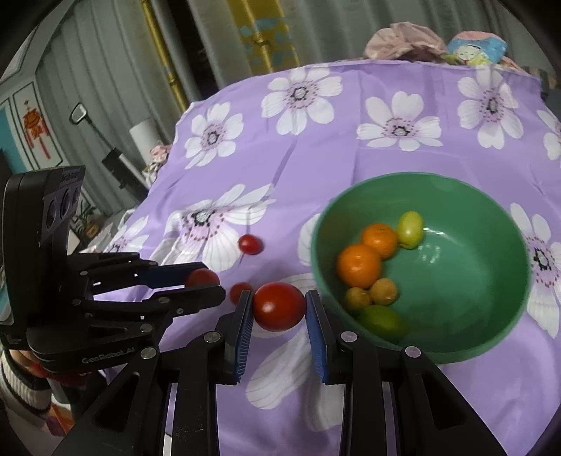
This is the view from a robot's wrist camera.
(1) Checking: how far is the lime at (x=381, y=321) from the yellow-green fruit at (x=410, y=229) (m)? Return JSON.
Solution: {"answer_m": 0.120}
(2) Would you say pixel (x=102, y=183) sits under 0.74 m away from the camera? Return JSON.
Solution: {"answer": false}
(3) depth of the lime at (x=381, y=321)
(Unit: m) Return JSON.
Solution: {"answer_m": 0.152}
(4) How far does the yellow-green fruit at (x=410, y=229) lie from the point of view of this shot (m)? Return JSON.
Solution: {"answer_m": 0.215}
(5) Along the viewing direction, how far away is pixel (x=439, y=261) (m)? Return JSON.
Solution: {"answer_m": 0.199}
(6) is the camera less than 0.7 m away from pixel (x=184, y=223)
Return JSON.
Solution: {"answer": true}
